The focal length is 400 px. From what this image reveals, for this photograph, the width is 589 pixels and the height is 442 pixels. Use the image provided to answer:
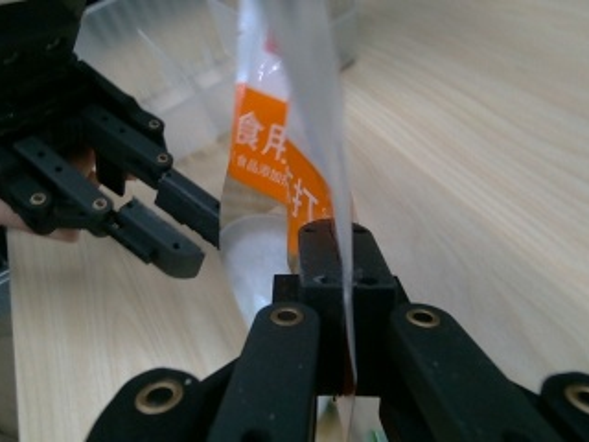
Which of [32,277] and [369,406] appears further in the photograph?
[32,277]

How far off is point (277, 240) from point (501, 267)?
137 millimetres

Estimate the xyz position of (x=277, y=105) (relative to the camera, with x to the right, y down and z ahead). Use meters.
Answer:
(-0.006, -0.038, 0.131)

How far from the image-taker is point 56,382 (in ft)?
0.765

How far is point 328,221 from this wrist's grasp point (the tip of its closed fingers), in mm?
8

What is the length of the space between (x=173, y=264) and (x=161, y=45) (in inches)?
12.00

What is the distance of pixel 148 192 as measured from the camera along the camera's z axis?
0.324m

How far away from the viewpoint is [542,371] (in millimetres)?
185

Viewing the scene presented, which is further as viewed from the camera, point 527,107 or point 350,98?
point 350,98

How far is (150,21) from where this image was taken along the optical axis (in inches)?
14.85

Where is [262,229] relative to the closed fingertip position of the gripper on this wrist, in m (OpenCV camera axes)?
(-0.021, -0.003, 0.049)

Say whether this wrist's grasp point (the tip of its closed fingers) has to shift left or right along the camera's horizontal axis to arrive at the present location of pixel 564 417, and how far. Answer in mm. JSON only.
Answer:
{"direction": "right", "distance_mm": 27}

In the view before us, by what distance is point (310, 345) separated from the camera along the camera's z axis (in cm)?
6.4

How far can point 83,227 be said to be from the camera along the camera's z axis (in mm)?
168

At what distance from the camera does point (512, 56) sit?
1.099ft

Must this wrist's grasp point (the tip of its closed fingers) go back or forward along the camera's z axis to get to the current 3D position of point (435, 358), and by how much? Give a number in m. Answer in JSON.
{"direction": "back", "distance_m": 0.053}

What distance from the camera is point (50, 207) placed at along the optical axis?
163 millimetres

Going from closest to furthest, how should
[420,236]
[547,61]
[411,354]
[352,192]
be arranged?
[411,354] → [420,236] → [352,192] → [547,61]

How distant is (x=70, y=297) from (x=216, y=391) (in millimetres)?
256

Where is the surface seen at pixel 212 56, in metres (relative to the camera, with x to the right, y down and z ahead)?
(-0.088, -0.176, 0.425)

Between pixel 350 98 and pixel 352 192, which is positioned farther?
pixel 350 98

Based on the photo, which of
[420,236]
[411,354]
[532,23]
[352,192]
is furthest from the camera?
[532,23]

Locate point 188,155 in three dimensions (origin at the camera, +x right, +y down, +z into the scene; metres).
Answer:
(-0.089, -0.055, 0.337)

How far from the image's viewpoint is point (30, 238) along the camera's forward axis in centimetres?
32.0

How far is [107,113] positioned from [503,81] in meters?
0.290

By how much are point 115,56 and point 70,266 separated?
0.686 ft

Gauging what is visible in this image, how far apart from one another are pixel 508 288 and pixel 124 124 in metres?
0.216
